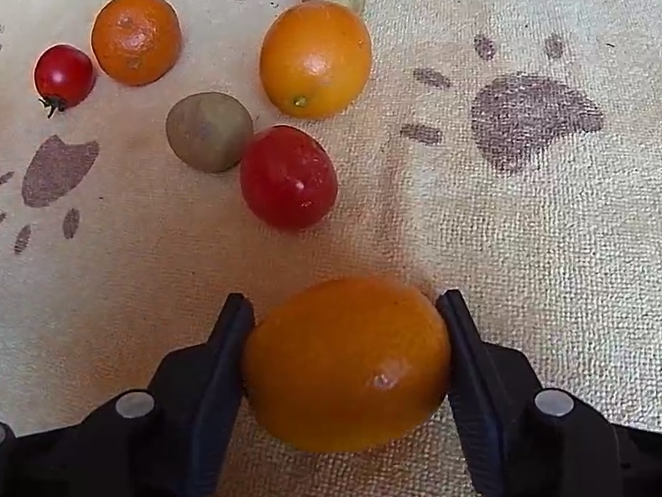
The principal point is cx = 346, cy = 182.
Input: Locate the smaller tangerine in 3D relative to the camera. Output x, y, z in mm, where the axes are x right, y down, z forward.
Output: -85, -55, 196
